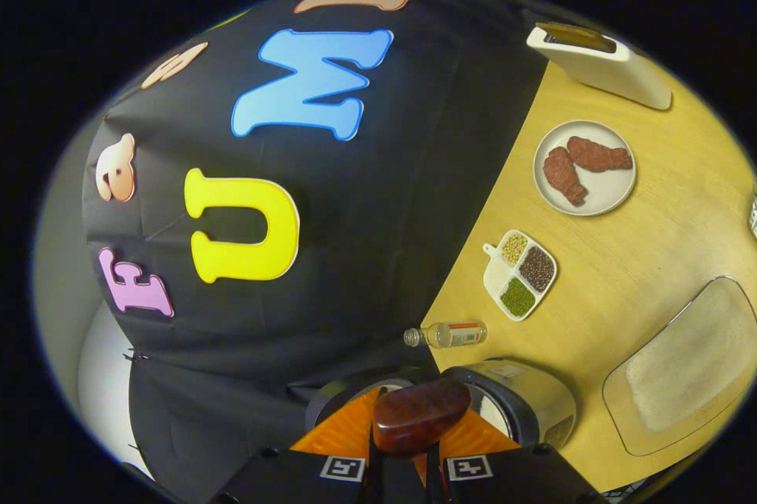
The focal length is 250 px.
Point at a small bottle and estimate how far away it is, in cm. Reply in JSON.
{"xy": [446, 334], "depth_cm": 51.0}
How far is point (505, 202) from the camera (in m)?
0.52
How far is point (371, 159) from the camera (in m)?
0.49
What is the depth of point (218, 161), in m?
0.39
